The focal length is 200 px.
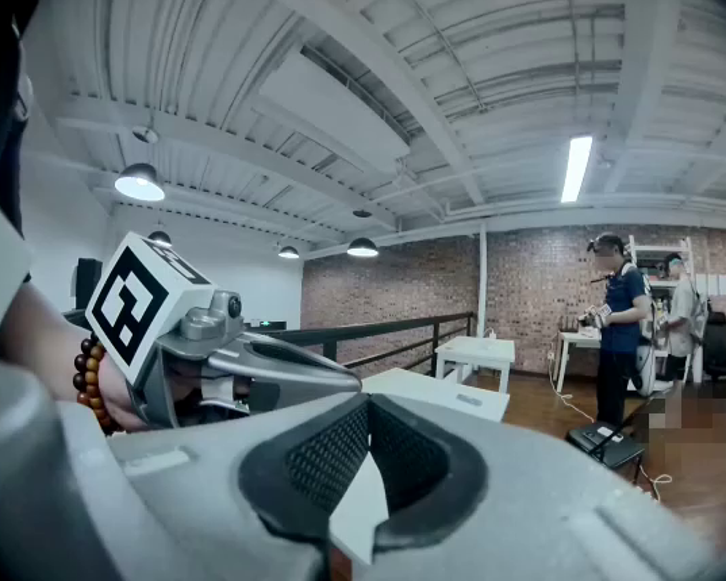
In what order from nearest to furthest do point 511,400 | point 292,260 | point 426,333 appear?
1. point 511,400
2. point 426,333
3. point 292,260

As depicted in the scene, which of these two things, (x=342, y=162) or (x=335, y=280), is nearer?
(x=342, y=162)

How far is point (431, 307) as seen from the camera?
399.7 centimetres

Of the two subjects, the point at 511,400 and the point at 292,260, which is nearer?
the point at 511,400

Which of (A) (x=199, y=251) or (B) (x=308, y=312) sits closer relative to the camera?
(A) (x=199, y=251)

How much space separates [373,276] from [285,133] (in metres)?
3.639

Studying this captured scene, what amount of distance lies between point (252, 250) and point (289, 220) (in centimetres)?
187.5

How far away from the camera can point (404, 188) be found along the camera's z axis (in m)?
2.914

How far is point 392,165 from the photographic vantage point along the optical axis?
2180 mm

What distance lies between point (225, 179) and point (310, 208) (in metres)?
1.874

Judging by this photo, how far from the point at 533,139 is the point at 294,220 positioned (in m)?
4.841

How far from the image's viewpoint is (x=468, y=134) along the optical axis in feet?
6.157

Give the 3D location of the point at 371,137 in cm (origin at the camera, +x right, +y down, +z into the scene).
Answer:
(7.1, -151.4, 173.2)

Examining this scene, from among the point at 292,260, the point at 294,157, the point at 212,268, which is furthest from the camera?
the point at 292,260

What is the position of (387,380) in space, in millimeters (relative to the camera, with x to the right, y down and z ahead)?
(123, 461, 990)

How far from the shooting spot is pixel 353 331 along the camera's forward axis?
1.216 metres

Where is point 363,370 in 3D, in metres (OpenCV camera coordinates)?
(-0.007, 2.104, 5.123)

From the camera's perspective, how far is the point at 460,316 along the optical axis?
284.6 cm

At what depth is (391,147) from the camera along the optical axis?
1875 millimetres

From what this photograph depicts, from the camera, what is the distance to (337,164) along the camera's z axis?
2.734 meters

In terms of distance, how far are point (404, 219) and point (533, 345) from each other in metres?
3.713

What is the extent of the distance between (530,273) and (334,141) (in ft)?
11.365

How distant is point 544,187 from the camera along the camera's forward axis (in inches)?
96.50
